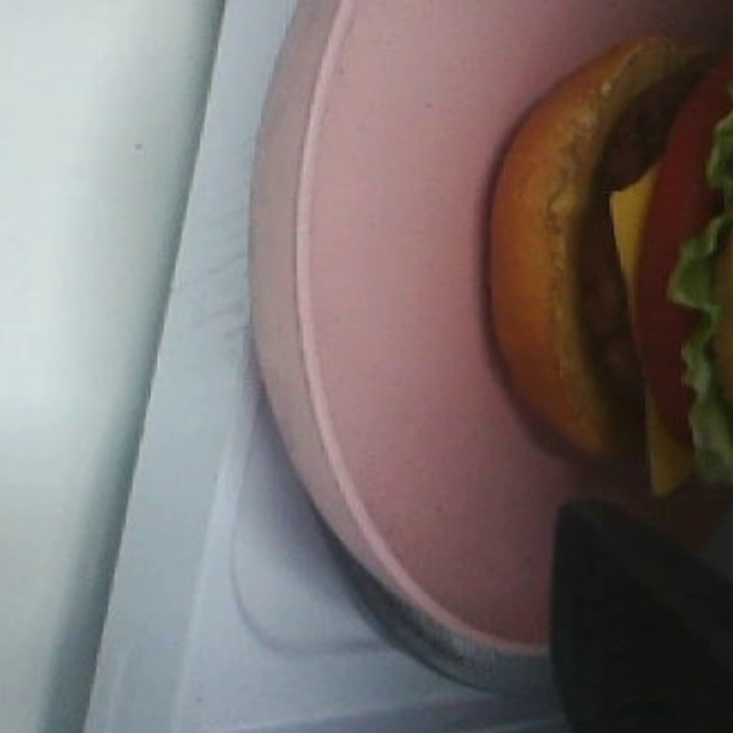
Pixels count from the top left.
**Would the gripper have to move left or right to meet the pink plate at column 432, row 207?**
Right

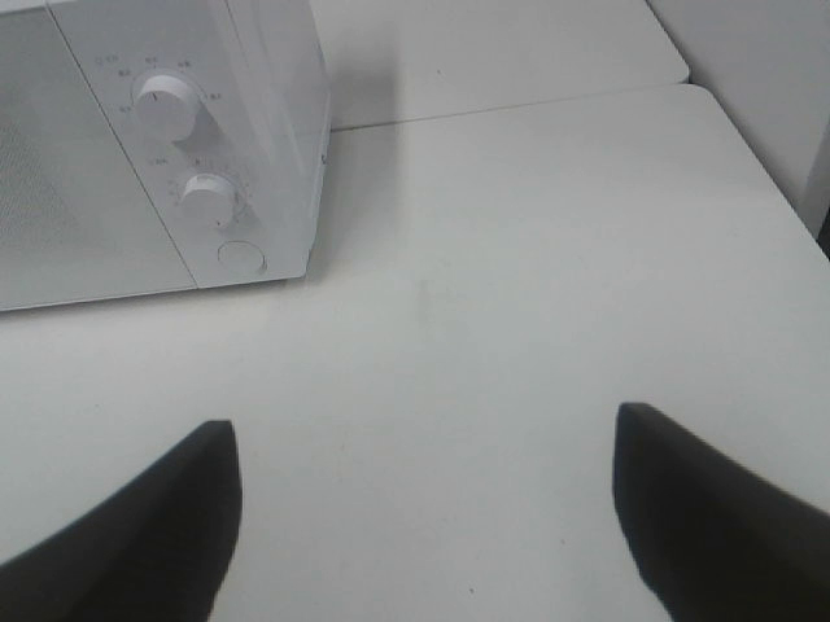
**Would the gripper have to move left or right to meet the microwave at column 156, row 143?**
Left

